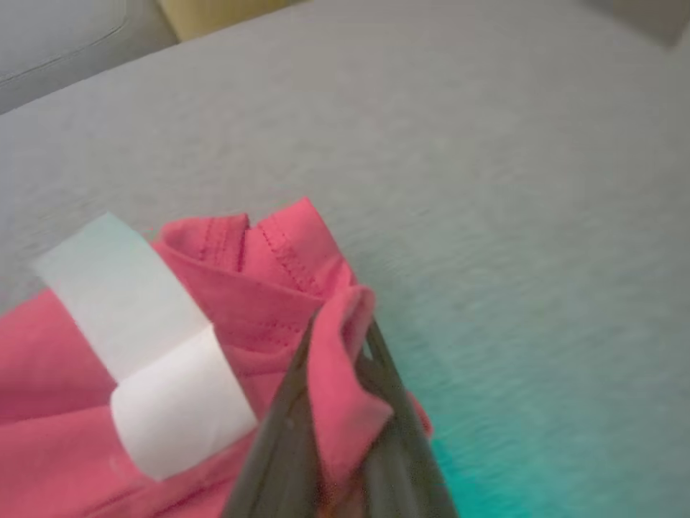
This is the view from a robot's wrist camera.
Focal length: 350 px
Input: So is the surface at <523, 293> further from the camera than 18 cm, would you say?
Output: no
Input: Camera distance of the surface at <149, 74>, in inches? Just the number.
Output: 8.9
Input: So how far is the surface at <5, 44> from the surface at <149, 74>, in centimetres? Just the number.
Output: 28.3
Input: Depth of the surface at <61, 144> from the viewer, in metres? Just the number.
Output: 0.187
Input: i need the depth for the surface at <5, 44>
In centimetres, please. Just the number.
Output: 35.6
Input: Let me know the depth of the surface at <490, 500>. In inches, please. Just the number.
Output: 3.6
